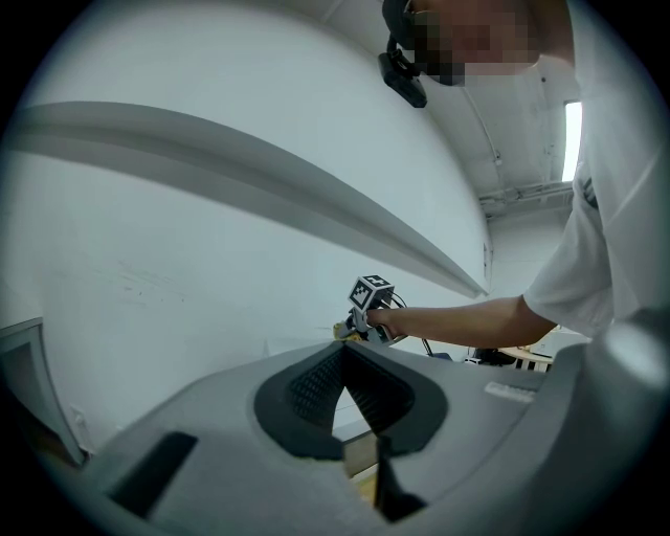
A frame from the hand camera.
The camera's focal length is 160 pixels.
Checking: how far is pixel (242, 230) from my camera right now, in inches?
Depth: 18.2 in.
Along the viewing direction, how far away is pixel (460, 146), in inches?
Around 54.7 in.
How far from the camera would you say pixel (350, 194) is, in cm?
Roughly 54.2 cm from the viewpoint.
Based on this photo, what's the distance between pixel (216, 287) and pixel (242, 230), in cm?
approx 19.6 cm
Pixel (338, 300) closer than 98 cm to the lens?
yes
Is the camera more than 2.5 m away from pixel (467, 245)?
no
